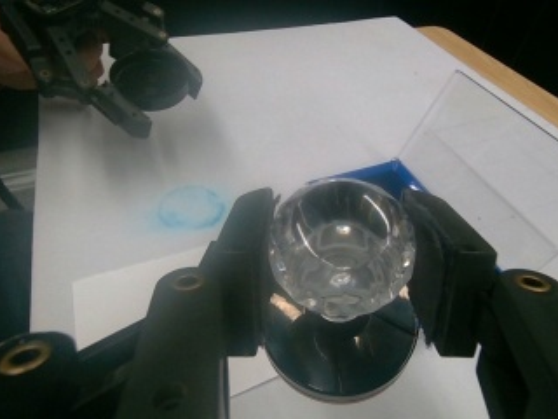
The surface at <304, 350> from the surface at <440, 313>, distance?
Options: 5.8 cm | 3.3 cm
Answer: 3.3 cm
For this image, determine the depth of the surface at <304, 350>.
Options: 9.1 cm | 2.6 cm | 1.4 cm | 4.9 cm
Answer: 9.1 cm
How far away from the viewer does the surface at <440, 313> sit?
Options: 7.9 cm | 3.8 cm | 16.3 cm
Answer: 7.9 cm
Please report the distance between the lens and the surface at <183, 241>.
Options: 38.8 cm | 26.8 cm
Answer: 26.8 cm
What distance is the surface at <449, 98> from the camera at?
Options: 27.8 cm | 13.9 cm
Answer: 27.8 cm
